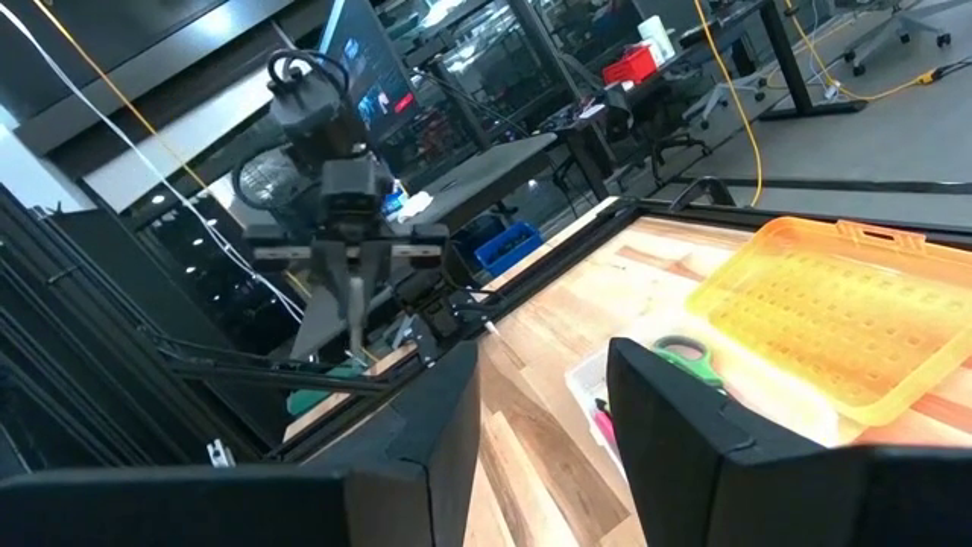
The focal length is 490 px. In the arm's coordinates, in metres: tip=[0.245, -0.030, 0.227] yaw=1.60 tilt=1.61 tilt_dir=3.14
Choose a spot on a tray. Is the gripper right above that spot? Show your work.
Tray: at (842, 297)
Spot straight below the gripper: below the image
Offset right in the image: about 0.177 m
Offset up in the image: about 0.269 m
Image right, in the arm's axes = (cos(yaw), sin(yaw)) = (cos(1.60), sin(1.60)) = (-0.029, 1.000)
Image up, in the arm's axes = (-sin(yaw), cos(yaw)) = (-1.000, -0.029)
Move = offset right * image right + offset up * image up = 0.177 * (-0.029, 1.000) + 0.269 * (-1.000, -0.029) = (-0.274, 0.169) m
Goal = tip + move = (0.245, -0.030) + (-0.274, 0.169) = (-0.029, 0.139) m
Length of the move = sqrt((-0.274)^2 + 0.169^2) = 0.322 m
Lined up (within 0.02 m)? 0.322 >= 0.02, so no
